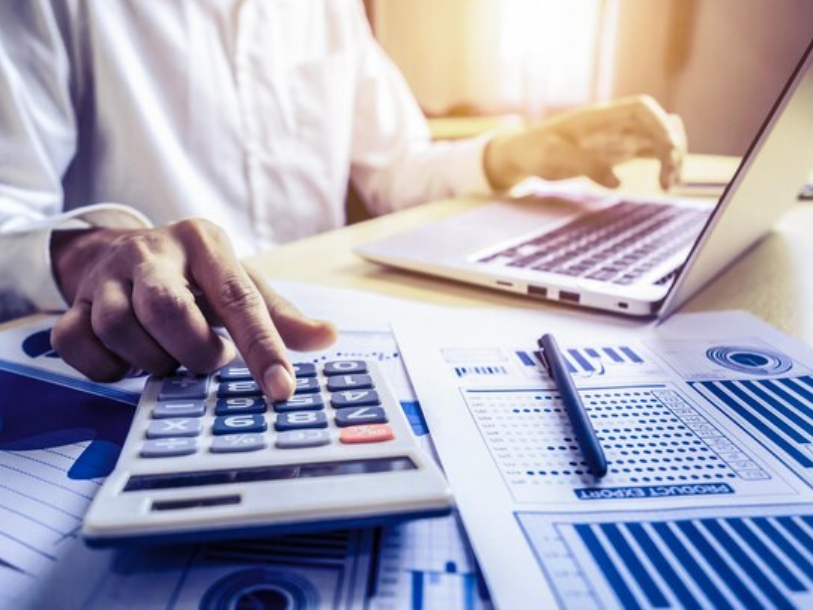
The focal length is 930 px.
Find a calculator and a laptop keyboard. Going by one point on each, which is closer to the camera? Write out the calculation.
Calculator: pixel (266, 460), depth ≈ 34.1 cm
Laptop keyboard: pixel (609, 241), depth ≈ 62.1 cm
Comparison: 34.1 < 62.1
Closer to the camera: calculator
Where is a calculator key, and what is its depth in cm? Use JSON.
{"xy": [170, 446], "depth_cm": 34.7}
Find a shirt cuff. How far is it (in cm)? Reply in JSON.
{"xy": [36, 251], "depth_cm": 54.7}
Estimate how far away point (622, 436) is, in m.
0.382
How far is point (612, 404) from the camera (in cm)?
40.7
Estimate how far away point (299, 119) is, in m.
0.867
